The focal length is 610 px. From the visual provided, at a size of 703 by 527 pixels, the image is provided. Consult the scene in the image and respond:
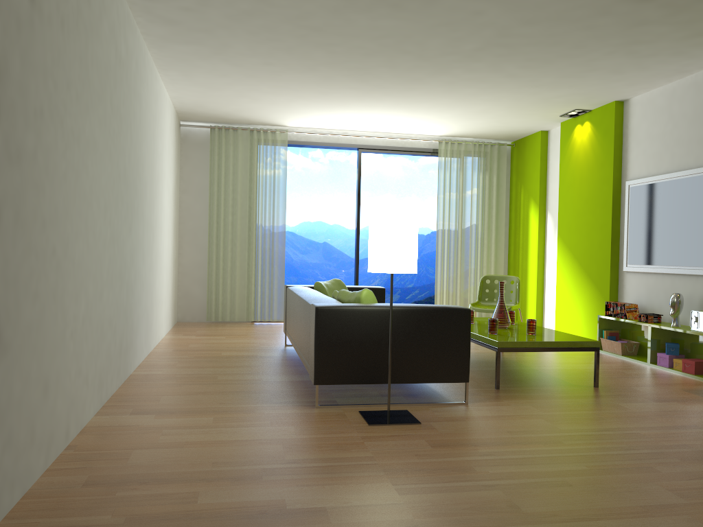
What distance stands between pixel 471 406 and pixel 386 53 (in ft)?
9.73

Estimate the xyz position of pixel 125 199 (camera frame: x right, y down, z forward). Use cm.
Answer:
(-158, -45, 425)

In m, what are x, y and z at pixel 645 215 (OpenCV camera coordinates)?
(2.90, -0.47, 6.01)

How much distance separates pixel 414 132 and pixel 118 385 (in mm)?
5512

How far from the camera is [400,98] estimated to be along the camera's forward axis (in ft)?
21.4

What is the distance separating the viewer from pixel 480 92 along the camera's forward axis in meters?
6.21

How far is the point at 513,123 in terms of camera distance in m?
7.64

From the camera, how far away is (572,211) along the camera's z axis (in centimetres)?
719

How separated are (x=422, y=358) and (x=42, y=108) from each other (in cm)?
250

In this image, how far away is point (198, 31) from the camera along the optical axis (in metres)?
4.68

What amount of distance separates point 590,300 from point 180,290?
5.08 m

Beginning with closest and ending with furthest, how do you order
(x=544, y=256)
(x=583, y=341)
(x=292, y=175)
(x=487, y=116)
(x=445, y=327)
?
(x=445, y=327) → (x=583, y=341) → (x=487, y=116) → (x=544, y=256) → (x=292, y=175)

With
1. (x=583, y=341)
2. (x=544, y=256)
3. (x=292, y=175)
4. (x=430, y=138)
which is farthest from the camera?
(x=292, y=175)

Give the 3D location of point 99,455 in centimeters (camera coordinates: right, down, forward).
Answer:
(-115, 88, 278)

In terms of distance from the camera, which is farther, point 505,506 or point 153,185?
point 153,185

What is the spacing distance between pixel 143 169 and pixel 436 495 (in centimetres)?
371

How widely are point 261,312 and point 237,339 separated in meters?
1.57

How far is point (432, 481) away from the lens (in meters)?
2.56

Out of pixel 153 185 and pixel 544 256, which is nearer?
pixel 153 185

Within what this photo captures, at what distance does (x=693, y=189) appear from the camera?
5.39 m

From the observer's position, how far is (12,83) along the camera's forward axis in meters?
2.12

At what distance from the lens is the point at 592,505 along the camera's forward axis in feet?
7.71

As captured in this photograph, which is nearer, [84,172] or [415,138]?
[84,172]
